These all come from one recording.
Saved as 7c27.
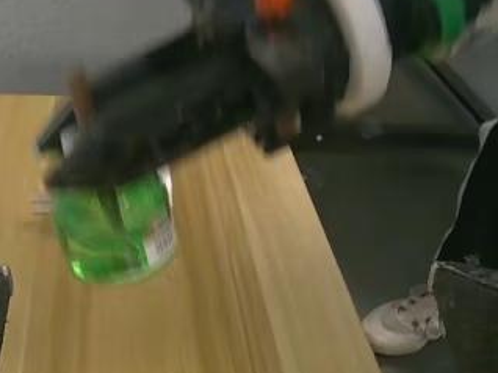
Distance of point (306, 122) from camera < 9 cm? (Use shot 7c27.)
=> no
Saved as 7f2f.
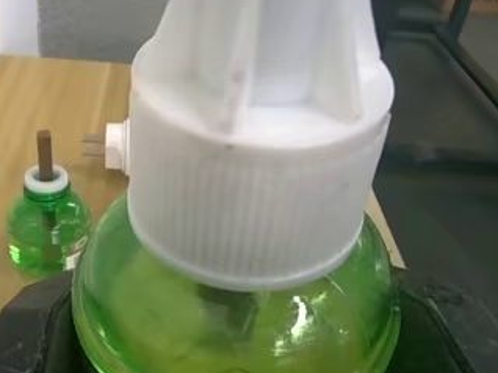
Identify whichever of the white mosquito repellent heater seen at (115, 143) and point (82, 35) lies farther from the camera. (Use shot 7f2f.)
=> point (82, 35)
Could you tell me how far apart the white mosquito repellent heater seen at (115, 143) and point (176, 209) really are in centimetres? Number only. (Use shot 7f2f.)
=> 32.9
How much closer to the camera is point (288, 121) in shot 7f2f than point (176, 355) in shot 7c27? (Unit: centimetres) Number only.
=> 26.4
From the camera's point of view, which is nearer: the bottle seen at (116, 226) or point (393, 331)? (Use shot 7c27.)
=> bottle seen at (116, 226)
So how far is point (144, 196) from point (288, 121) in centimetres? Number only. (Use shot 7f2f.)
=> 1.7
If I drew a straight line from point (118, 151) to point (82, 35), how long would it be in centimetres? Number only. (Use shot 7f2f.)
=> 32.6
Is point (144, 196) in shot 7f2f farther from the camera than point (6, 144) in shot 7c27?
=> no
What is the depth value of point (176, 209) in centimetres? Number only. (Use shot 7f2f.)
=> 6.1
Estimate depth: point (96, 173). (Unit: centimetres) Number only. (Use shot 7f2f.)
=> 39.3
